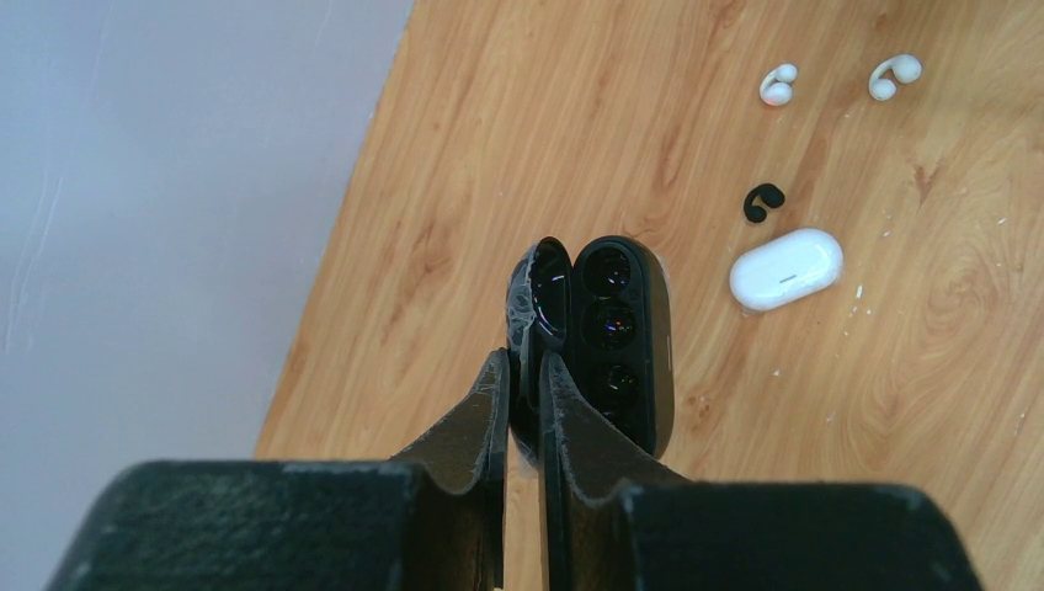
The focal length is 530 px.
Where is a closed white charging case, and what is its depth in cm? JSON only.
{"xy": [786, 267], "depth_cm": 32.8}
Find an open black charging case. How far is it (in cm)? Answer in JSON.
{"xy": [612, 335], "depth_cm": 14.8}
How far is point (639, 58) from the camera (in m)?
0.424
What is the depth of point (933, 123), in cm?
31.8
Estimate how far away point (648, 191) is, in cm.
40.6
